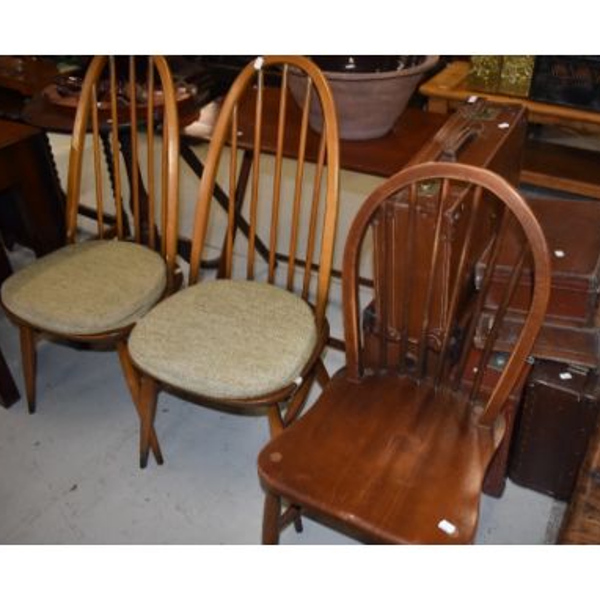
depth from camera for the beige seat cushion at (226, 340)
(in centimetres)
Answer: ~186.5 centimetres
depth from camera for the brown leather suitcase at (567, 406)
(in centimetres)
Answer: ~184.8 centimetres
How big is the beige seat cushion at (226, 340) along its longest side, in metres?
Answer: ~0.409 metres
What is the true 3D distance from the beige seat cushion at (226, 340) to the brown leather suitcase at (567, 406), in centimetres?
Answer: ~75.3 centimetres
